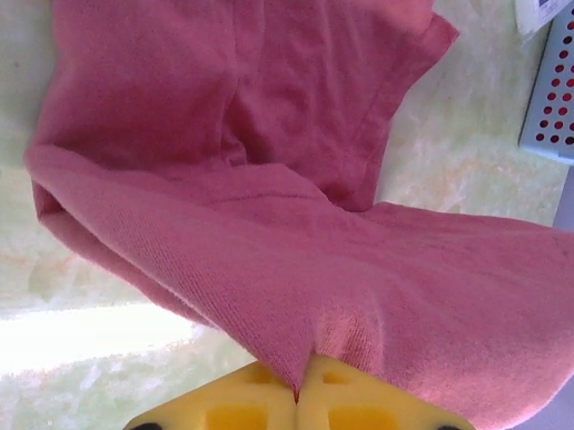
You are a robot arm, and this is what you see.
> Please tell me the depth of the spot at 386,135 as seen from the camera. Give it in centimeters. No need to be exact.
about 33 centimeters
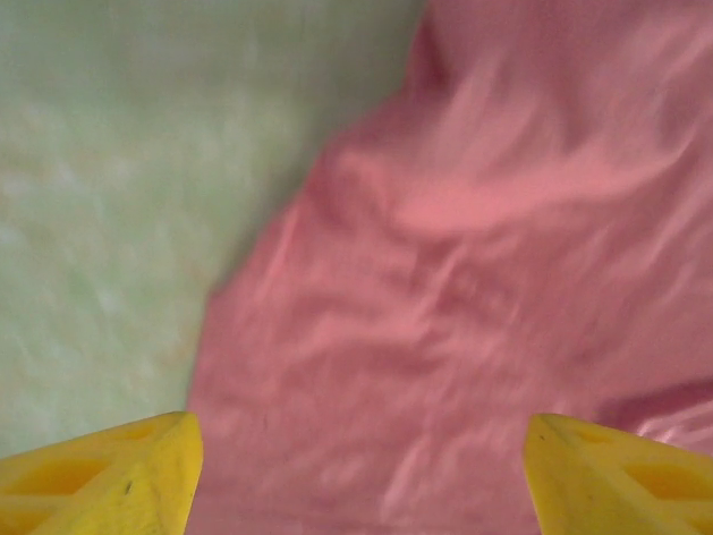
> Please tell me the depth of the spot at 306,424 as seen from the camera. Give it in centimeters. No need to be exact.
about 22 centimeters
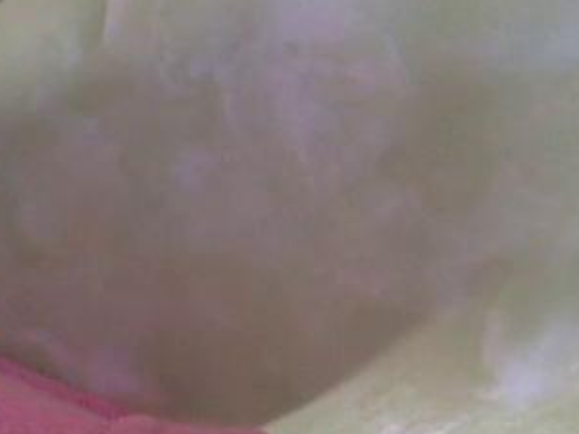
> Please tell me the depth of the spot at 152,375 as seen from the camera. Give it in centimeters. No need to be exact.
about 14 centimeters
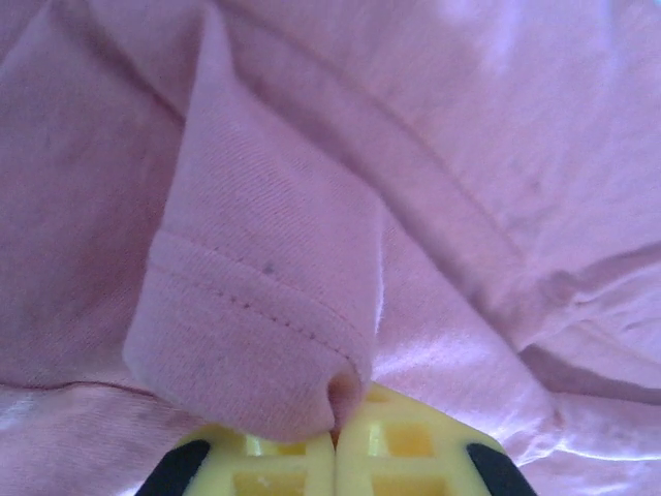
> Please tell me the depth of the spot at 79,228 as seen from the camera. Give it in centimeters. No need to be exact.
about 11 centimeters
